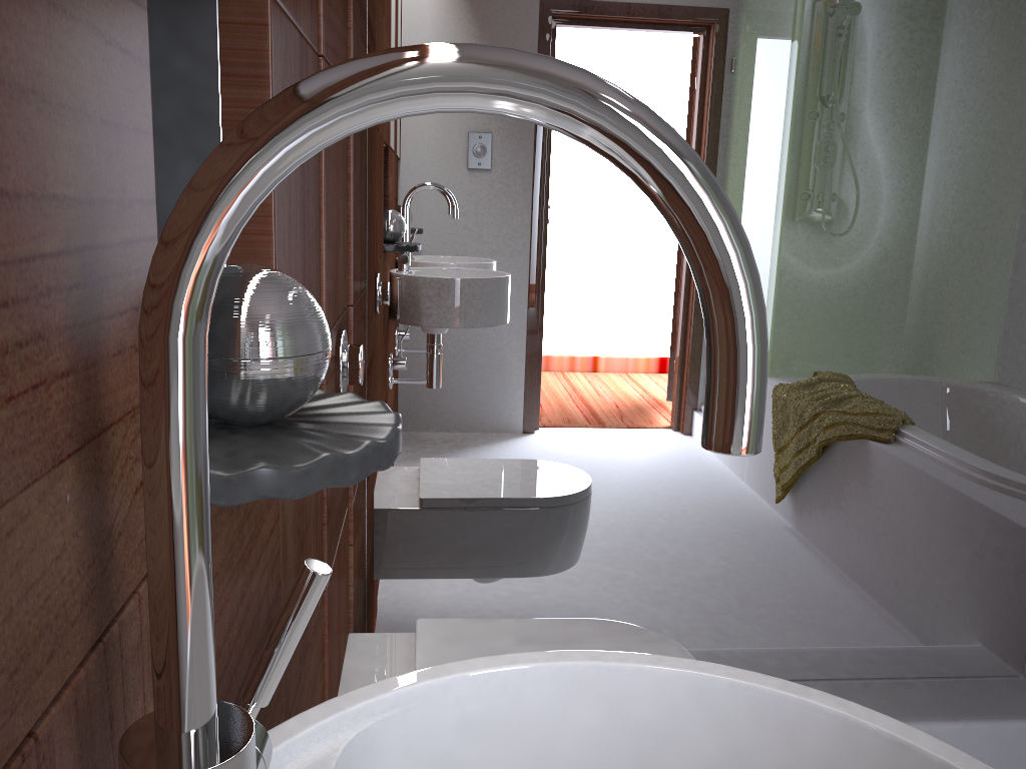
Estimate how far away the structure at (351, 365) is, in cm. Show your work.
Edges: (345, 329), (347, 392)
True span ≈ 8.6 cm
Apparent span = √((347 - 345)² + (392 - 329)²) = 63 px
Focal length ≈ 890 px
Depth = focal length × true span / apparent span = 890 × 8.6 / 63 = 121.5 cm
